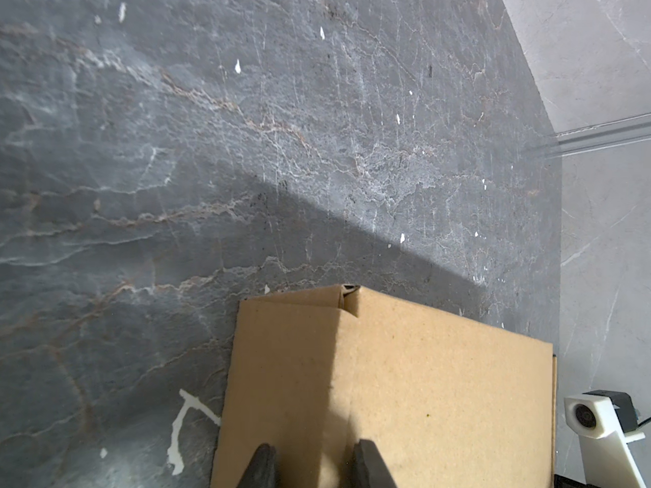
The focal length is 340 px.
Suppose the right side of the image were blacked out. Would the marble at (106, 158) be hidden? Answer: no
Suppose the arm on whichever side of the frame is closer handles the marble at (106, 158). Is that the left-side arm? Answer: yes
